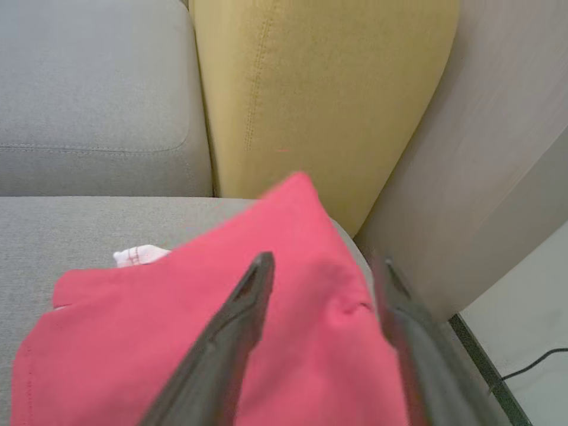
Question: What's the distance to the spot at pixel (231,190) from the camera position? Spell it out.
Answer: fifty centimetres

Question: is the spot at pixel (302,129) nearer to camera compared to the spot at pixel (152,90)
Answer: yes

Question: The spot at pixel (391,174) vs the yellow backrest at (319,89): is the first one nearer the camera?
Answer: no

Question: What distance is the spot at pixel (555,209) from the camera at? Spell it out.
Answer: forty centimetres

